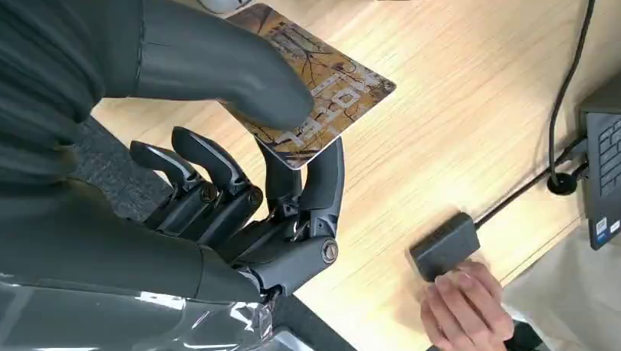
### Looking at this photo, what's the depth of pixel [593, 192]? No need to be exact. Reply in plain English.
Maybe 0.44 meters.

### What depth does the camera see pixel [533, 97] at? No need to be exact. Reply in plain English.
0.35 meters from the camera.

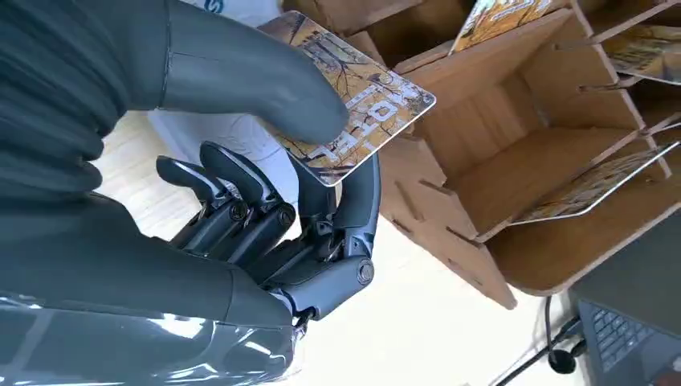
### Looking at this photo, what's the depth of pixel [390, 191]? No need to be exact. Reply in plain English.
Maybe 0.21 meters.

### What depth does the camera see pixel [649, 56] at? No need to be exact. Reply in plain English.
0.19 meters from the camera.

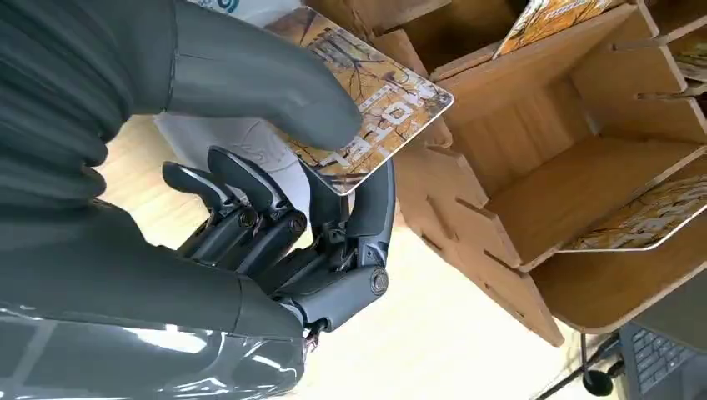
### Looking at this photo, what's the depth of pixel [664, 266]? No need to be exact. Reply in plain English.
Maybe 0.15 meters.

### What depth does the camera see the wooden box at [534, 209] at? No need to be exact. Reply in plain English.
0.17 meters from the camera.

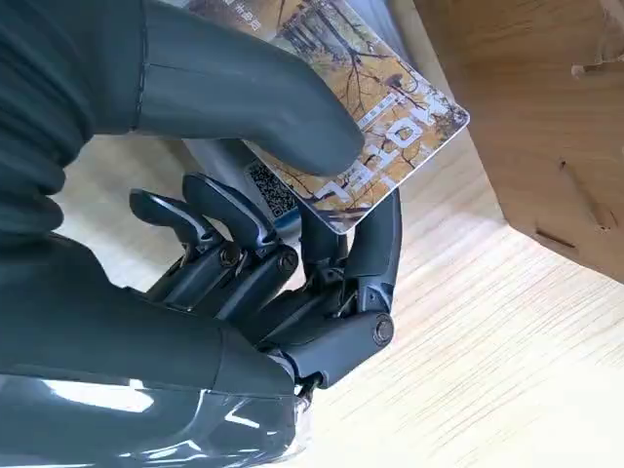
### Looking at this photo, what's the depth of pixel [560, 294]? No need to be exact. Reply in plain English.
Maybe 0.24 meters.

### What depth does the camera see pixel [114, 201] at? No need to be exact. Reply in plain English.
0.19 meters from the camera.

